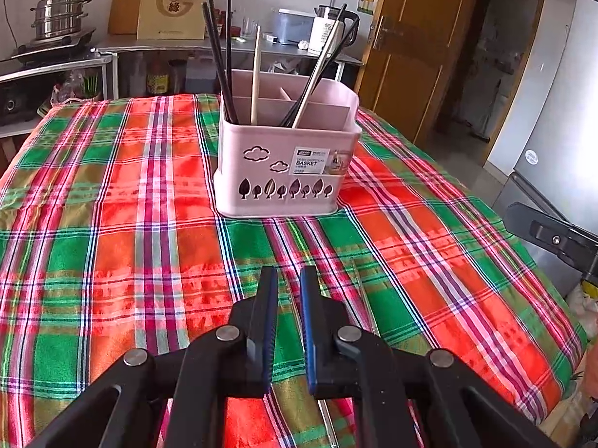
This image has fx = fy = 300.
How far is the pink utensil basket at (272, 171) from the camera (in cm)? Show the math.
Real span ≈ 14.2 cm
Edge pixels: (219, 141), (352, 155)
Span in the image = √((352 − 219)² + (155 − 141)²) = 134 px
Distance = focal length × real span ÷ span in the image = 300 × 14.2 ÷ 134 = 31.8 cm
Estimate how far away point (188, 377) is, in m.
0.06
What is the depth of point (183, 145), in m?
0.43
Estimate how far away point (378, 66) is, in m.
1.40
